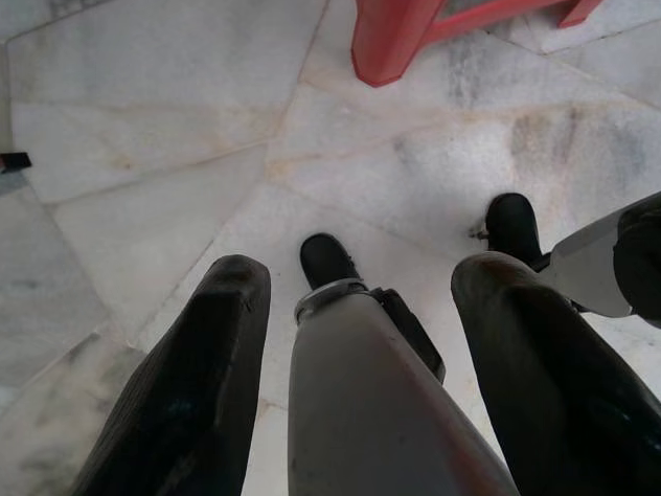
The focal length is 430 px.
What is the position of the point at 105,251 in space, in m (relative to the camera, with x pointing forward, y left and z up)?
(0.639, 0.336, -0.005)

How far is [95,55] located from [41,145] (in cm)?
15.3

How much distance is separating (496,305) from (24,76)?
29.70 inches

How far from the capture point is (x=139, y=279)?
0.644 m

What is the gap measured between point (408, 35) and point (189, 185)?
0.364 meters

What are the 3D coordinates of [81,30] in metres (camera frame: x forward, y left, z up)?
(0.606, 0.353, 0.307)

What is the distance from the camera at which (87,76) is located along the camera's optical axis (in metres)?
0.613

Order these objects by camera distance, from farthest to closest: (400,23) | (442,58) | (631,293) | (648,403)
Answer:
(442,58)
(400,23)
(631,293)
(648,403)

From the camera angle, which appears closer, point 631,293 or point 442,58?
point 631,293

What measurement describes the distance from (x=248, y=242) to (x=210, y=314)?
1.890 feet

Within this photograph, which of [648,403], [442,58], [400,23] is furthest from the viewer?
[442,58]

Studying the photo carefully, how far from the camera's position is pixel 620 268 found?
1.100 ft

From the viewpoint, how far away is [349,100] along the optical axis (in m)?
0.615

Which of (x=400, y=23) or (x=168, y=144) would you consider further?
(x=168, y=144)

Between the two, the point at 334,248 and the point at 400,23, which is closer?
the point at 400,23

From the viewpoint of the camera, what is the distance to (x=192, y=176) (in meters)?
0.627

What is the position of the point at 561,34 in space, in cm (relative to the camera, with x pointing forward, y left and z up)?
(61.1, -33.4, 30.9)

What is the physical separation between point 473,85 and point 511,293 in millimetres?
615

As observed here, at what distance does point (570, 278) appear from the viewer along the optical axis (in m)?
0.424

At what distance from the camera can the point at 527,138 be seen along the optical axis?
62.6 cm

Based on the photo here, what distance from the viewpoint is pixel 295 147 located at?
24.50 inches

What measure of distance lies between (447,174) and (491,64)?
6.62 inches

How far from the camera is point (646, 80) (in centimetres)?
62.1
